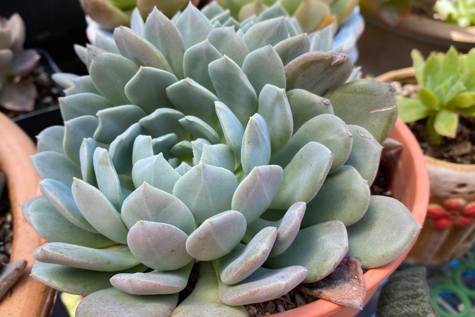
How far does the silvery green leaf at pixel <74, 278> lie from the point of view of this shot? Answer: ~19 centimeters
